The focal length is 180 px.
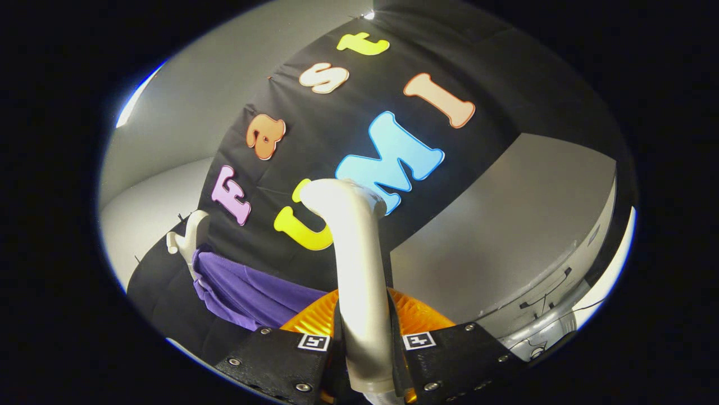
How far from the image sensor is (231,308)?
27.6 cm

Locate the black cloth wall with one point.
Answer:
(505,72)

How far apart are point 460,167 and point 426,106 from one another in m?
0.305

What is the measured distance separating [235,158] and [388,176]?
79.8 centimetres

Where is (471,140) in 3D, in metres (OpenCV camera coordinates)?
(0.416, -0.313, 0.591)

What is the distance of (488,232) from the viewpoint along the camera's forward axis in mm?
285

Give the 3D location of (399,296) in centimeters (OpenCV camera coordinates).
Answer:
(2.4, 6.9, 11.4)

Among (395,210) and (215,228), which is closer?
(395,210)

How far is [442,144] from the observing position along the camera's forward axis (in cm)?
61.5

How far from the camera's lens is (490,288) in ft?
0.661

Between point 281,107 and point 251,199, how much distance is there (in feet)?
1.758

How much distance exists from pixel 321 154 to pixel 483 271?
69.5 cm

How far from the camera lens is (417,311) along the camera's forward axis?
0.092 metres

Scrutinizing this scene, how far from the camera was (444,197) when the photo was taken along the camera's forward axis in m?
0.665

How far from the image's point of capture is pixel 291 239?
2.705ft

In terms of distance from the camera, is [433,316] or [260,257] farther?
[260,257]

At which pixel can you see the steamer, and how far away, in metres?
(360, 280), 0.105 metres

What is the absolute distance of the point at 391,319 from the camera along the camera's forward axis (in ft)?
0.304

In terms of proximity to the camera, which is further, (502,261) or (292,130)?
(292,130)

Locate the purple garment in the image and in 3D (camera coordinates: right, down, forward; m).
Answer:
[247,292], at (-0.230, 0.184, 0.271)

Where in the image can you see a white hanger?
(190, 237)
